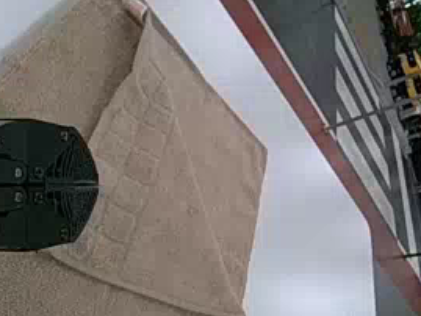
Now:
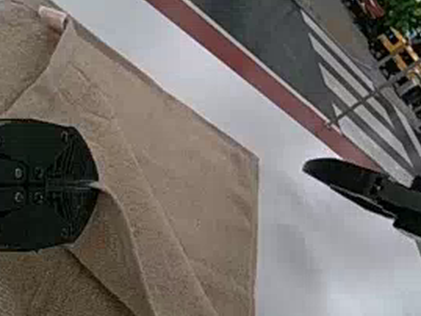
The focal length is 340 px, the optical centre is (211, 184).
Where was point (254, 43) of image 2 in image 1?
[281, 28]
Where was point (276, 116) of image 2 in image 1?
[291, 125]
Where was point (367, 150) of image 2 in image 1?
[353, 162]
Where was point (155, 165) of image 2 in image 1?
[194, 152]
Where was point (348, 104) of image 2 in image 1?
[351, 114]
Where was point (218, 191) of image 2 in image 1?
[234, 184]
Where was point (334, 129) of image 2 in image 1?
[330, 134]
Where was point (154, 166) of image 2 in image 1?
[193, 153]
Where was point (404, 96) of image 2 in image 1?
[404, 121]
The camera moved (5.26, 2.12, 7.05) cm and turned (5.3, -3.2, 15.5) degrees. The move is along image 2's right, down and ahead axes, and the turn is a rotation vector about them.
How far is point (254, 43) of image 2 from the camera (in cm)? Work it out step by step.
In image 1: (281, 28)
Lens distortion: small
Corrected for the turn = (281, 28) rotated by (-5.3, 3.2, -15.5) degrees = (259, 48)
Disparity in x = 259 - 254 = 5 px, too small to triangulate
Estimated depth: about 336.4 cm
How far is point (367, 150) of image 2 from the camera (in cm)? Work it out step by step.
In image 1: (353, 162)
Lens distortion: small
Corrected for the turn = (353, 162) rotated by (-5.3, 3.2, -15.5) degrees = (367, 153)
Disparity in y = 153 - 150 = 3 px, too small to triangulate
Estimated depth: about 405.0 cm
